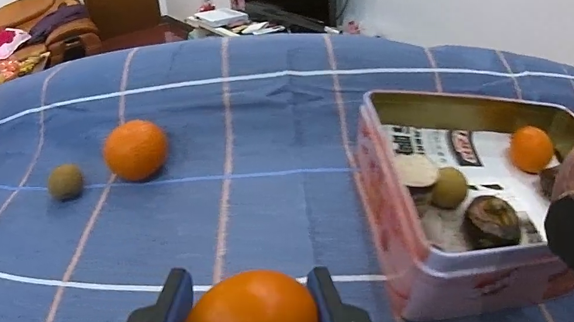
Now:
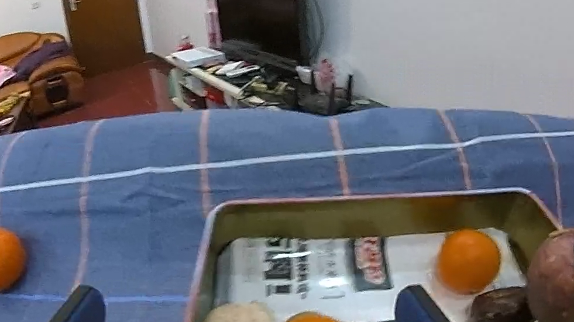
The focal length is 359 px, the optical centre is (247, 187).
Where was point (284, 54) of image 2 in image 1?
[311, 15]
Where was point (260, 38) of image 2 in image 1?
[285, 0]
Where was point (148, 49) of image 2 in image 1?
[163, 12]
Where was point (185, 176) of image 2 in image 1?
[319, 79]
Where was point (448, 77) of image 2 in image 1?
[470, 43]
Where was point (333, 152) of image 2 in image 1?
[431, 69]
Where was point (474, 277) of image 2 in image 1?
[538, 158]
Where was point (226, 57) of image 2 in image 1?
[250, 18]
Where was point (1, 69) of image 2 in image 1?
[16, 32]
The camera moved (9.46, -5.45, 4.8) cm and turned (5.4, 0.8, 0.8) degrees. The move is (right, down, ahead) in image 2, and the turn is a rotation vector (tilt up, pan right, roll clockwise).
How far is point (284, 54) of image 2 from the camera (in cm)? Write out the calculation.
In image 1: (311, 15)
Lens distortion: too large to triangulate
Depth by eye ≈ 150.4 cm
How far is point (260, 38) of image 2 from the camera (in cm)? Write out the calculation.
In image 1: (285, 0)
Lens distortion: too large to triangulate
Depth by eye ≈ 161.5 cm
